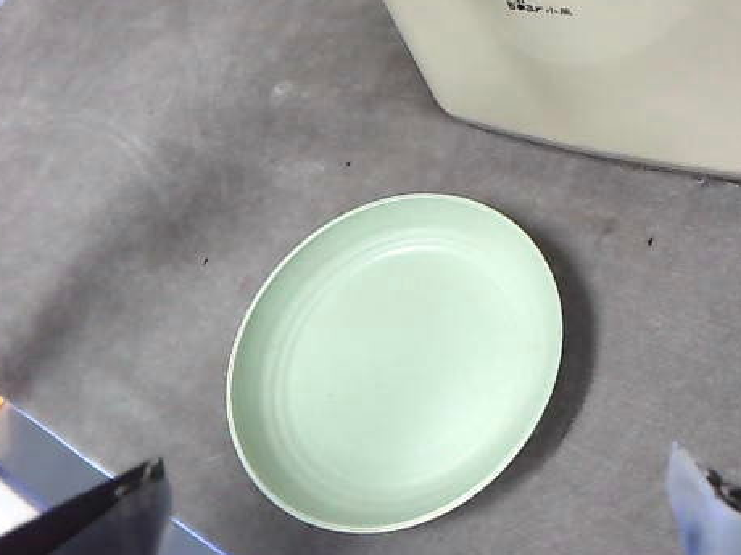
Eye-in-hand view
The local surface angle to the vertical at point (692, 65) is 0°.
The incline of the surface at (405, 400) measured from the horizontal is 2°.
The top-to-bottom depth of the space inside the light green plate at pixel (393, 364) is 2.1 cm.
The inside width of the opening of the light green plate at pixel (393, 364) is 18.1 cm.
